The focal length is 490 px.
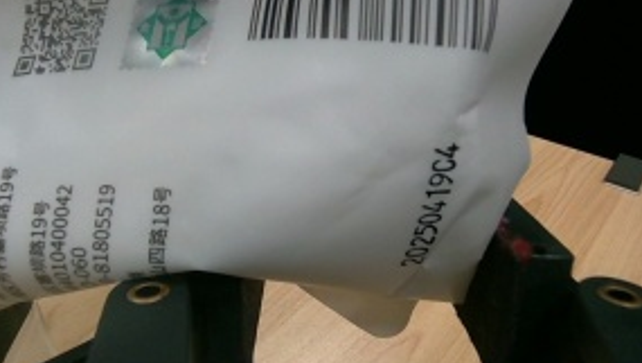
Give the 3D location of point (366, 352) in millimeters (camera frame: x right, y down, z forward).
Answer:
(19, 72, 206)

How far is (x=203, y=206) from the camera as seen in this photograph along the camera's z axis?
0.196ft

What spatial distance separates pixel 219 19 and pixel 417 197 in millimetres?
33

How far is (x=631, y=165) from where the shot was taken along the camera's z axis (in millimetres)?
337

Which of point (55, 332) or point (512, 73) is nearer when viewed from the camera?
point (512, 73)

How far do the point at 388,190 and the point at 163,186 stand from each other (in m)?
0.028

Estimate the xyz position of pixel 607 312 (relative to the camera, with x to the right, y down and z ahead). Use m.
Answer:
(0.037, 0.017, 0.063)

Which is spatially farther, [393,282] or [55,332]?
[55,332]

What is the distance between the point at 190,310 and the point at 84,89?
0.103 feet

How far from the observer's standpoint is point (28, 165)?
0.060 meters

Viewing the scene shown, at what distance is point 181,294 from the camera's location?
2.45 inches

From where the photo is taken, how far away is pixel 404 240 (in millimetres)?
64

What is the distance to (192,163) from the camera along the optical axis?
0.196 ft

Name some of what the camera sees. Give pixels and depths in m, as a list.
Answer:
- pouch (280, 140): 0.058 m

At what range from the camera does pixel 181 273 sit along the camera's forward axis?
0.216 ft

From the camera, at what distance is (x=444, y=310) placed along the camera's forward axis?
8.98 inches
